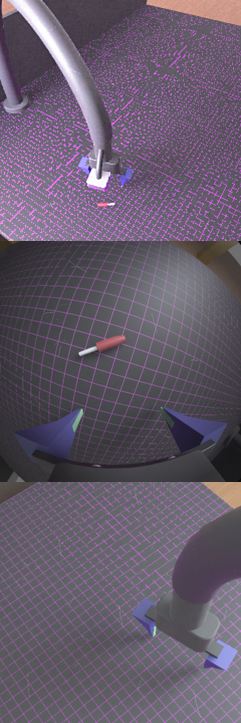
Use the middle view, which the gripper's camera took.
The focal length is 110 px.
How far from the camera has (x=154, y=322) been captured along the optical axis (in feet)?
0.319

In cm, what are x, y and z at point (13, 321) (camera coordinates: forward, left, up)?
(8.0, 13.3, 5.1)

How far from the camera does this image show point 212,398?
12.1cm

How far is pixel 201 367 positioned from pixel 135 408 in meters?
0.097

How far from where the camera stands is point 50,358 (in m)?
0.093

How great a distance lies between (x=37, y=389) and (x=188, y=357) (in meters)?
0.178

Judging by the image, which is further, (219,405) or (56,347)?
(219,405)

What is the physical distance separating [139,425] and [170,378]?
6.6 centimetres

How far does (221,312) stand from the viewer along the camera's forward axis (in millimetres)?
103

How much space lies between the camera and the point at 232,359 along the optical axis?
0.385ft

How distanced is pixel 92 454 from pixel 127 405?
10.9 centimetres

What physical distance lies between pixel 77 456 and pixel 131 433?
4.13 inches

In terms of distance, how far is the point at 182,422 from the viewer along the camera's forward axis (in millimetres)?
64

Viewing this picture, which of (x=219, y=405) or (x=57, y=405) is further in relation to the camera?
(x=219, y=405)

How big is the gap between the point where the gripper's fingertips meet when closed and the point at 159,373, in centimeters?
5.5

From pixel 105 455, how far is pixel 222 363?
22.8 centimetres

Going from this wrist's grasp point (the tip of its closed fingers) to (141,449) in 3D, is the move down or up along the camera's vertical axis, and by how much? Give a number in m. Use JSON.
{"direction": "down", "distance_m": 0.080}

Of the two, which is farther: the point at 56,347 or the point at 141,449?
the point at 141,449

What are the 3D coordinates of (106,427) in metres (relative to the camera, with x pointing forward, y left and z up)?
(0.109, 0.015, -0.078)

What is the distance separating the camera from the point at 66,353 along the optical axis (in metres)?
0.094

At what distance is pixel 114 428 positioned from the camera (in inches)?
4.36

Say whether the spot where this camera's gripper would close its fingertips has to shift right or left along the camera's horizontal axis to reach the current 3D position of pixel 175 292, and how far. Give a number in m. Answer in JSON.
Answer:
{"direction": "right", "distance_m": 0.061}

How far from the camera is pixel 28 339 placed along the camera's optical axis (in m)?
0.087

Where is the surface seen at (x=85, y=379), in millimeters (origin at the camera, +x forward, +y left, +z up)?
(99, 34, -18)

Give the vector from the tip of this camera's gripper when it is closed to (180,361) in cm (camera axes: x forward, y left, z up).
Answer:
(0.4, -6.3, 5.2)
